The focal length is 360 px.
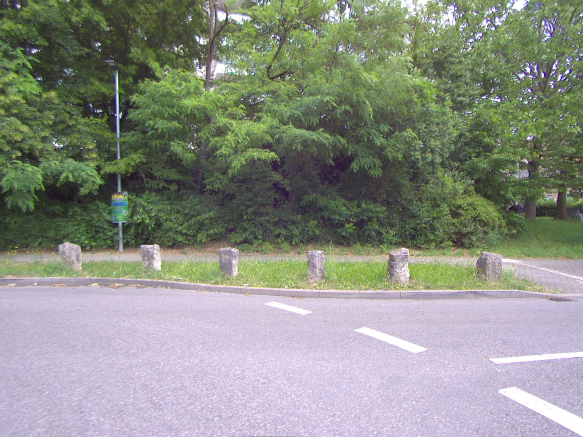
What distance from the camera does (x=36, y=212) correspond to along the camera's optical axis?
1141 centimetres

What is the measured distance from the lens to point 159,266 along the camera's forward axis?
8308mm

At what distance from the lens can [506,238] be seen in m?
15.2

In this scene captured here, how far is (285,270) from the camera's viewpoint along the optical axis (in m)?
7.85

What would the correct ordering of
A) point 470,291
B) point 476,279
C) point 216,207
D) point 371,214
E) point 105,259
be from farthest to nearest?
point 216,207 > point 371,214 > point 105,259 > point 476,279 > point 470,291

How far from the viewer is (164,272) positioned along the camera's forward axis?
25.9ft

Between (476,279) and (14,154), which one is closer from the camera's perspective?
(476,279)

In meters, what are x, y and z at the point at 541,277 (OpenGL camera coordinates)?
(5.98, -1.35, -8.91)

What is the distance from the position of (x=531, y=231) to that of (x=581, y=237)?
1.78 m

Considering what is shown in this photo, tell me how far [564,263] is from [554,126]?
5758 mm

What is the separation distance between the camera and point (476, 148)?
50.5 feet

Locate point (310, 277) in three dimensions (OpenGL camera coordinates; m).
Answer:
(0.39, -1.20, -7.62)

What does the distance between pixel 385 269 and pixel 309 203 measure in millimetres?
6185

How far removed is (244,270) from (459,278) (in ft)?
15.0

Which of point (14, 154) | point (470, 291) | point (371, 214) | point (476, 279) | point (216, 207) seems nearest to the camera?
point (470, 291)

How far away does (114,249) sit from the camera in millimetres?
11338

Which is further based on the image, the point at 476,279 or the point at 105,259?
the point at 105,259

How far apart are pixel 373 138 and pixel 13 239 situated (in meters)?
12.1

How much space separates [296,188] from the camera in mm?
13457

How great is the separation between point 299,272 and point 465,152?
1057 cm

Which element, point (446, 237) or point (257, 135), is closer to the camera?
point (257, 135)

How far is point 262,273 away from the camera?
772cm

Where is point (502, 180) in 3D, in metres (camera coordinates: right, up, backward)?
(8.45, 1.48, -14.88)
